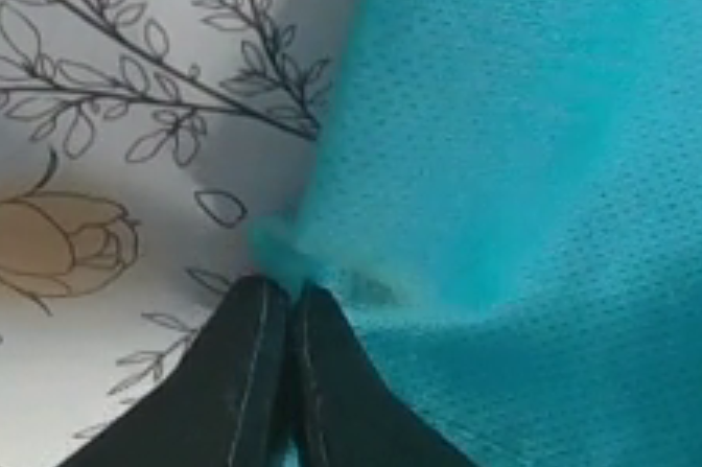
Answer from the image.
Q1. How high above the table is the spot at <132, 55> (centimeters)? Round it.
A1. 0

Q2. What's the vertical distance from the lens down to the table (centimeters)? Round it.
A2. 11

